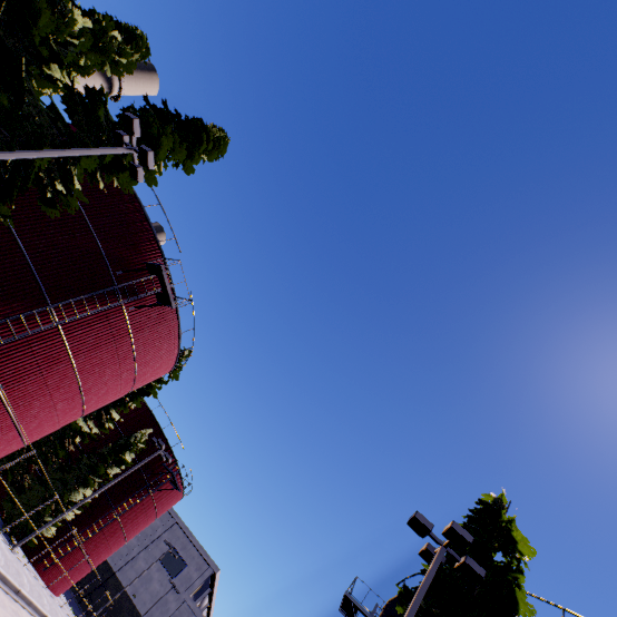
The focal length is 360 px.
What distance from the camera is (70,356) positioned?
18.5 m

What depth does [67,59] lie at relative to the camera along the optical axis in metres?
16.7

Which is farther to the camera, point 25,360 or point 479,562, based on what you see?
point 25,360

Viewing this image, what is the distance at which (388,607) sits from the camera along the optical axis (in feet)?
57.8

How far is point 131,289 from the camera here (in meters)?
20.0

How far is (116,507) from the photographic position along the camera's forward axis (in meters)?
30.5

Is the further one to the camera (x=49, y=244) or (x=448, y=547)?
(x=49, y=244)

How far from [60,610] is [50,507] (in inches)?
469

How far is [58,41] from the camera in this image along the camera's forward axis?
49.0 feet

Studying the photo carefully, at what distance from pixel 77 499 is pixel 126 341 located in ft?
46.9

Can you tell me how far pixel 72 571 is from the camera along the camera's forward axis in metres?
29.5

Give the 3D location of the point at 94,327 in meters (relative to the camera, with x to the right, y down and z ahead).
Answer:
(-11.24, 1.09, 18.91)

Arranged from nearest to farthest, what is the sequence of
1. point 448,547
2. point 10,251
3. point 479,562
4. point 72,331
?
1. point 448,547
2. point 479,562
3. point 10,251
4. point 72,331

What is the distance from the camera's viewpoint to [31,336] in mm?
16933

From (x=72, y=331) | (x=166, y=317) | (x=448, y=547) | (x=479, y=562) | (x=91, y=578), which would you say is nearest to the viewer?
(x=448, y=547)

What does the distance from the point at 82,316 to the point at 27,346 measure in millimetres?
2609

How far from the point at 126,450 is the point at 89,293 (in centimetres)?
1629

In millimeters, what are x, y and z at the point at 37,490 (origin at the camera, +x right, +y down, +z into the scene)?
(-18929, 12800, 24748)

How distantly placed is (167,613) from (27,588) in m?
38.9

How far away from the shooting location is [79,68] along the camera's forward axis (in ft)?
59.1

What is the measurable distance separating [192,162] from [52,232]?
7.61 m

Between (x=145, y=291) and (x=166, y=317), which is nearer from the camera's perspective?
(x=145, y=291)

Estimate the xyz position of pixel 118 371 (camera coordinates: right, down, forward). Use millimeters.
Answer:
(-11317, 3826, 21362)
